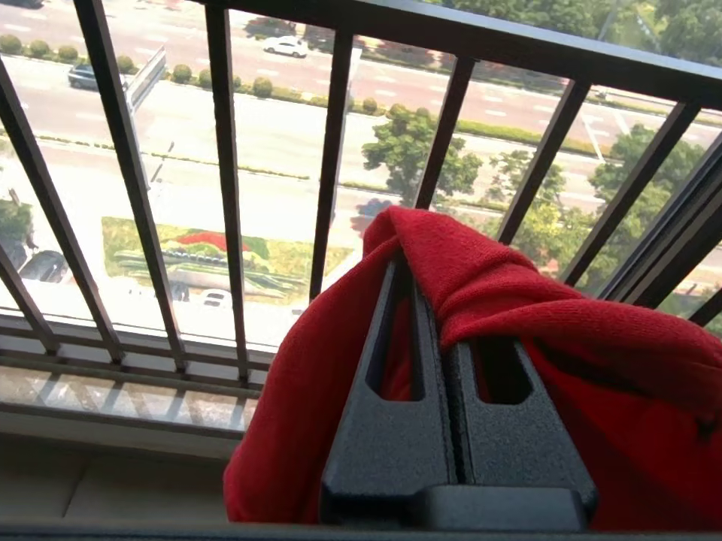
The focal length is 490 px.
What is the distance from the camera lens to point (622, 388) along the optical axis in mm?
107

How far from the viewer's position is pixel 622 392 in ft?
0.350

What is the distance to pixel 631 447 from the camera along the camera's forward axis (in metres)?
0.111

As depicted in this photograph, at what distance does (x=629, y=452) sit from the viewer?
0.111 meters
